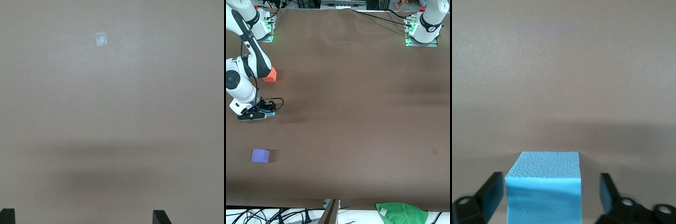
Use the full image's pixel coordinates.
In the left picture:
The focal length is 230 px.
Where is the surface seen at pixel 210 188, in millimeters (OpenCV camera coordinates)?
(253, 197, 597)

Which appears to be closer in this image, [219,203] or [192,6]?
[192,6]

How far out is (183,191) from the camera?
1.960 ft

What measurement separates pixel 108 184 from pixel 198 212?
0.25 m

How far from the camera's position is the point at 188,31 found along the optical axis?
552 mm

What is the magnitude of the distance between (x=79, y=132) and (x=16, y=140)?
16.4 cm

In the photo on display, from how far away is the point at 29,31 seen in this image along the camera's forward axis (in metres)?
0.55

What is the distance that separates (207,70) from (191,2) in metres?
0.16

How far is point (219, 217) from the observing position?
605mm

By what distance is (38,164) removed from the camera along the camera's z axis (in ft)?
1.93

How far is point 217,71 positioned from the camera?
0.56 m

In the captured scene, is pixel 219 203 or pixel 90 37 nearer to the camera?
pixel 90 37

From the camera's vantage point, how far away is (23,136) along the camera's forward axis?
1.898 feet

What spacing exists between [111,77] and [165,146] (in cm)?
21.7

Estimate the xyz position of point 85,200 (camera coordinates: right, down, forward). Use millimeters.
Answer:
(-71, 232, 598)

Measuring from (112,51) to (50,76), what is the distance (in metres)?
0.16

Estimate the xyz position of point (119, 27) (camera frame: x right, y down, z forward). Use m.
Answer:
(0.018, -0.194, 0.549)

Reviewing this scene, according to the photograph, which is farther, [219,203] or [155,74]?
[219,203]

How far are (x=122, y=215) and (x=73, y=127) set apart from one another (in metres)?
0.27

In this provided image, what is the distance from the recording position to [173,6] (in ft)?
1.79

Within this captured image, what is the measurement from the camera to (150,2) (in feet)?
1.78
